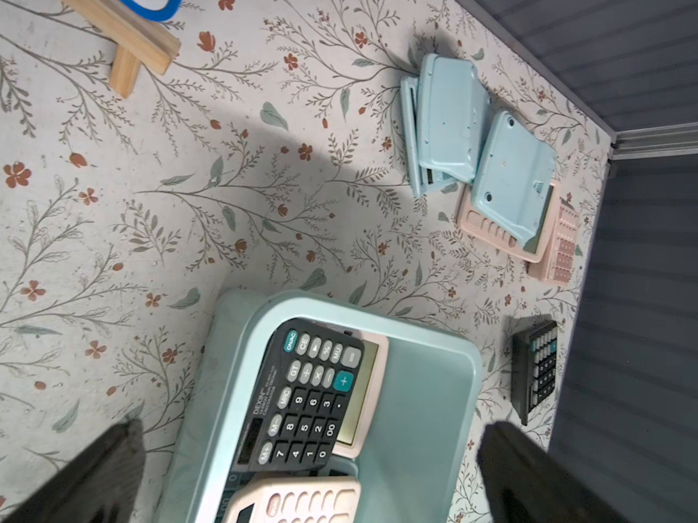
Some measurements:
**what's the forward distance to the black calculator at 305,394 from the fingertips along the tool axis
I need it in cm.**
15.4 cm

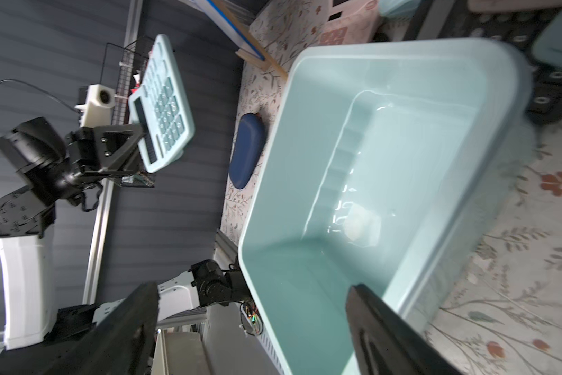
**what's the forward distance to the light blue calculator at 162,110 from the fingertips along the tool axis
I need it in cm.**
22.1 cm

